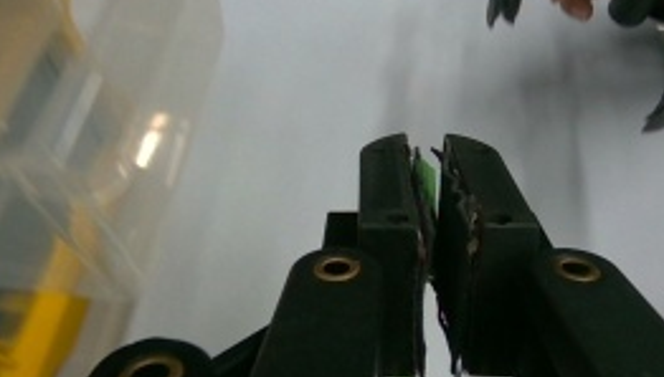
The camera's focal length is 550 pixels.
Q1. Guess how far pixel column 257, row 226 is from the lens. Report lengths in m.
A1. roughly 0.310 meters

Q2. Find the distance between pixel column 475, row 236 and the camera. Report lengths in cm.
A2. roughly 7.9 centimeters

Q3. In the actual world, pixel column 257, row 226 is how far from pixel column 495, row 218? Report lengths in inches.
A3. roughly 9.5 inches

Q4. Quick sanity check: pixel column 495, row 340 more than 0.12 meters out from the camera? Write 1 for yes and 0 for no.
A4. 0

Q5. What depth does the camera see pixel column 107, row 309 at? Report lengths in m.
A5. roughly 0.287 meters

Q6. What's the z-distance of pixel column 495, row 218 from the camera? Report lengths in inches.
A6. roughly 3.1 inches

